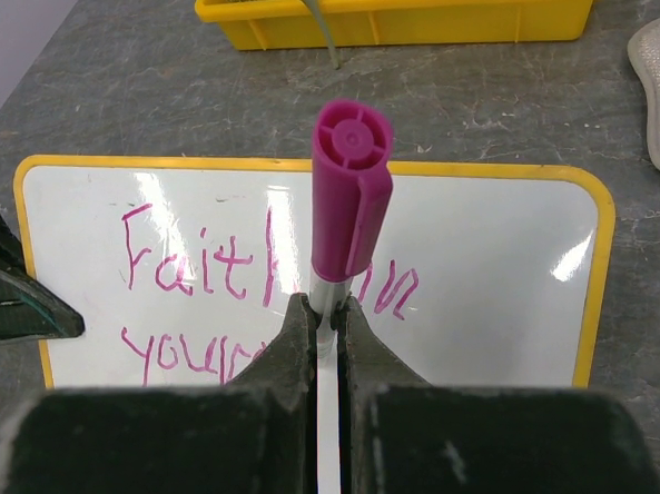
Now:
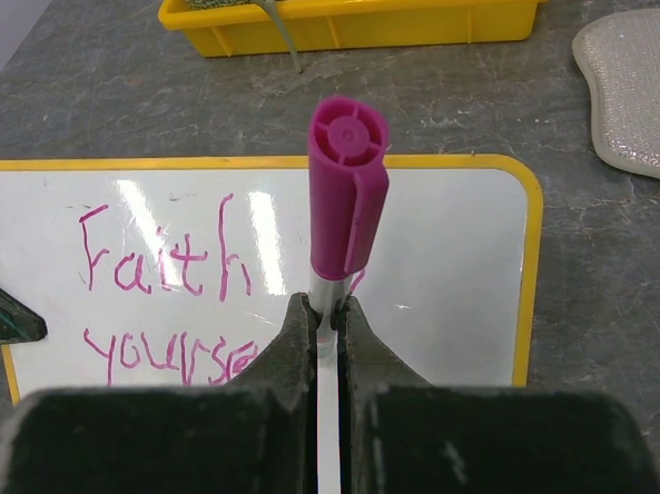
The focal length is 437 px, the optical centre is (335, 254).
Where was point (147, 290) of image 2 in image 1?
[188, 292]
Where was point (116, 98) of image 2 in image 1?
[148, 90]
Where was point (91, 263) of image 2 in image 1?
[132, 261]
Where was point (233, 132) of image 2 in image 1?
[267, 128]
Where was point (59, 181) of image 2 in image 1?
[103, 178]
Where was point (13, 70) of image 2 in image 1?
[47, 59]
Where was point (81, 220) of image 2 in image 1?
[124, 218]
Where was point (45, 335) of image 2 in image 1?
[82, 332]
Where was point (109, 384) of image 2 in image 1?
[145, 384]
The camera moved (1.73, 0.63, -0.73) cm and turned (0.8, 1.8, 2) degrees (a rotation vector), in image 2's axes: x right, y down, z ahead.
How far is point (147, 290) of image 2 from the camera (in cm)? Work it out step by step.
In image 1: (188, 292)
Lens distortion: small
Without the rotation = (188, 292) rotated by (-0.8, -1.8, -2) degrees = (174, 304)
Shift in x = 174 - 147 = 27 px
Pixels from centre = 174 - 335 = -161 px
Depth = (focal length × move right - pixels from centre × move ahead) / shift = (437 × 1.73 - (-161) × (-0.73)) / 27 = (756.01 - 117.53) / 27 = 638.48 / 27 = 23.6 cm
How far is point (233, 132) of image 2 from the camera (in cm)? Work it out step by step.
In image 1: (267, 128)
Lens distortion: small
Without the rotation = (267, 128) rotated by (-0.8, -1.8, -2) degrees = (249, 137)
Shift in x = 249 - 233 = 16 px
Pixels from centre = 249 - 335 = -86 px
Depth = (focal length × move right - pixels from centre × move ahead) / shift = (437 × 1.73 - (-86) × (-0.73)) / 16 = (756.01 - 62.78) / 16 = 693.23 / 16 = 43.3 cm
